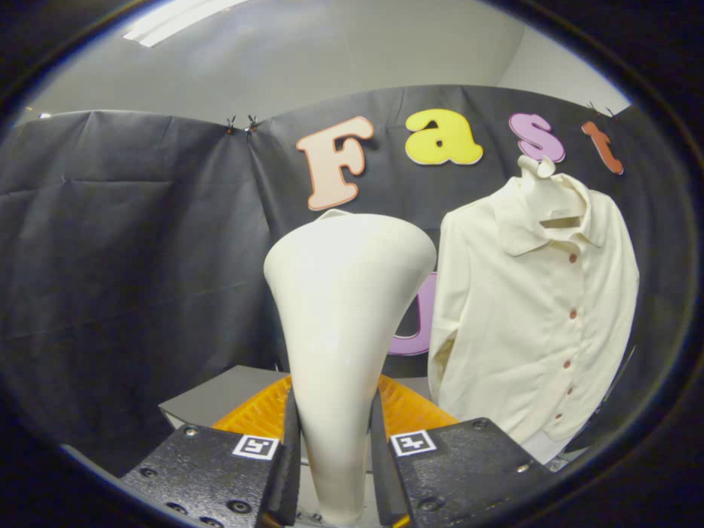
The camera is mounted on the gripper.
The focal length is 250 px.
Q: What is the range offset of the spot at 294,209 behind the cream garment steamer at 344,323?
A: 63.3 centimetres
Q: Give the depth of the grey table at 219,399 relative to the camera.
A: 39.3 centimetres
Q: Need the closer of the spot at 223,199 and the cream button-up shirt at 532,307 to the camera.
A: the cream button-up shirt at 532,307
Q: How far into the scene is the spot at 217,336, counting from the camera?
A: 58.9 centimetres
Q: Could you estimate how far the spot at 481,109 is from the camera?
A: 57.4 centimetres
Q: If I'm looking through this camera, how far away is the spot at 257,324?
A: 68.2 centimetres
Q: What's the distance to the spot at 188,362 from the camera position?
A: 50.9 centimetres
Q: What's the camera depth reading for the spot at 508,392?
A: 27.9 centimetres
